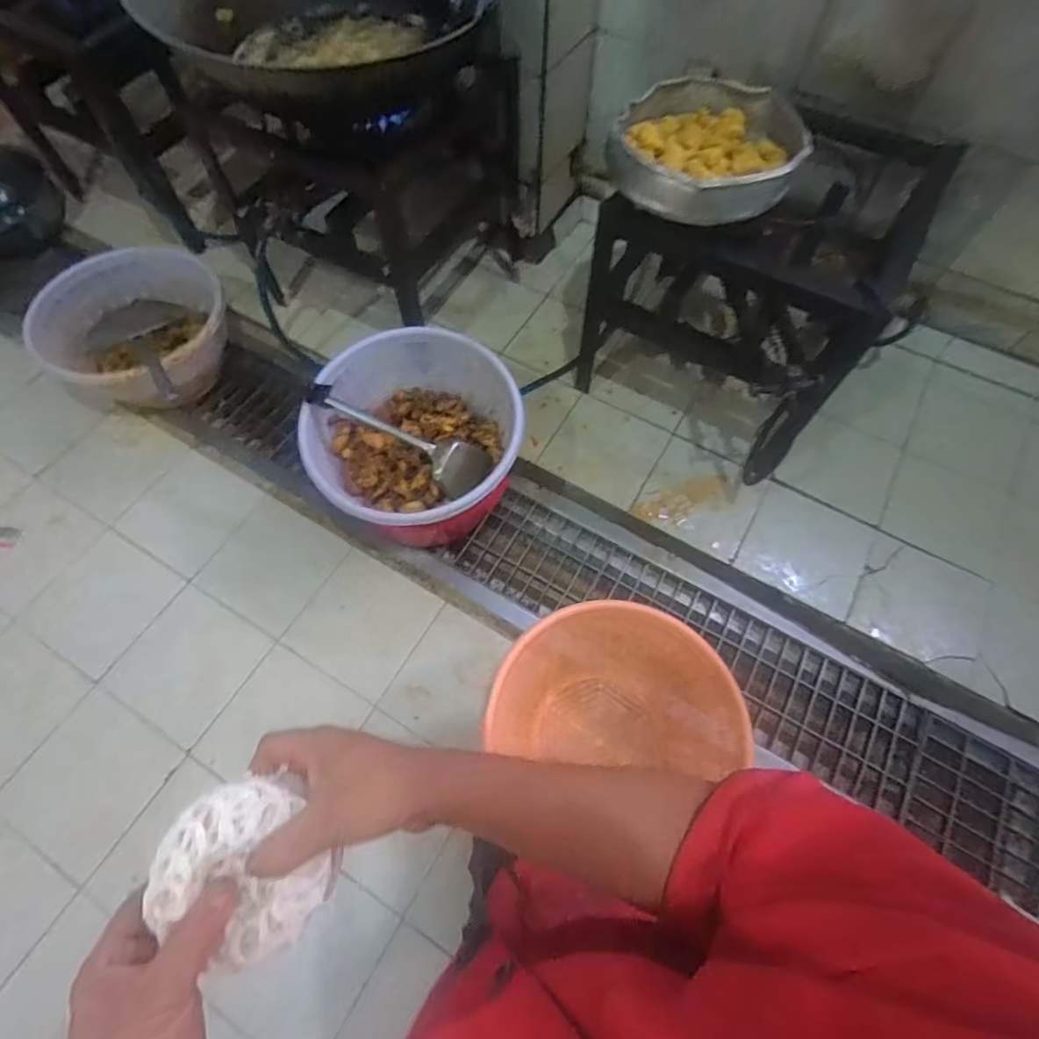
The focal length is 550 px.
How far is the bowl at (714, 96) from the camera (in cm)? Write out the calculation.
Edges: (605, 151), (812, 151)
Real size ≈ 42.7 cm
Size in the image = 812 − 605 = 207 px
Depth = focal length × real size / size in the image = 550 × 42.7 / 207 = 113.5 cm
